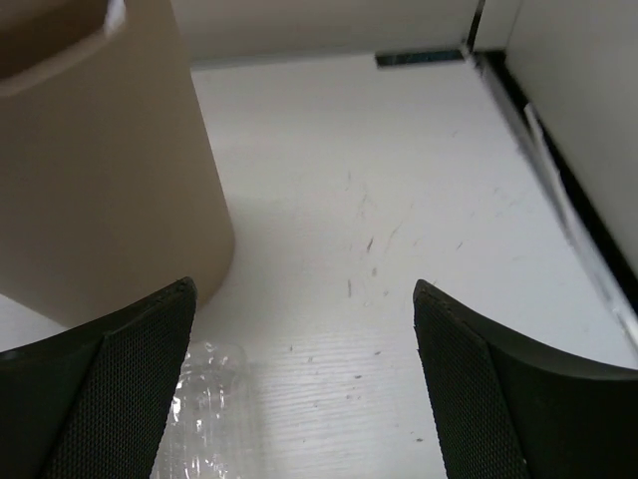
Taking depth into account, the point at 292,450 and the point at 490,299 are 7.1 in apart.
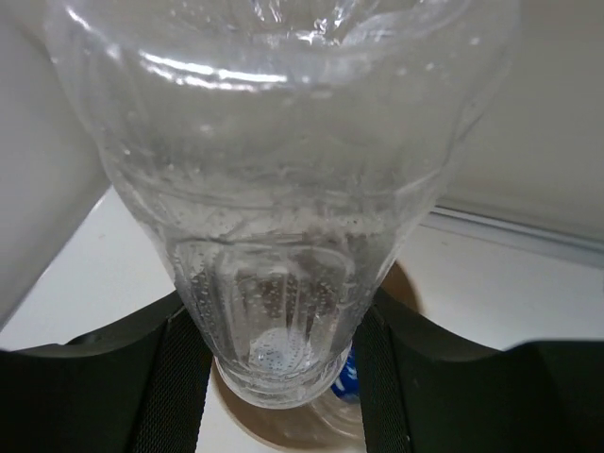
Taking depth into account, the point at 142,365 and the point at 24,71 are 36.7 in apart.
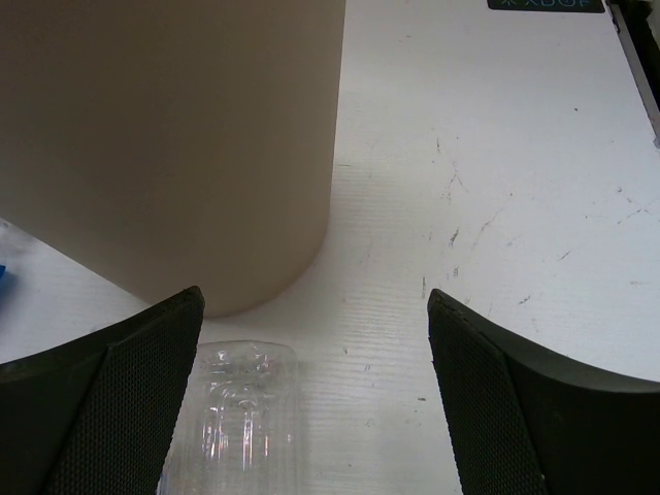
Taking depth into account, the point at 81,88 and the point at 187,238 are 3.0 in apart.
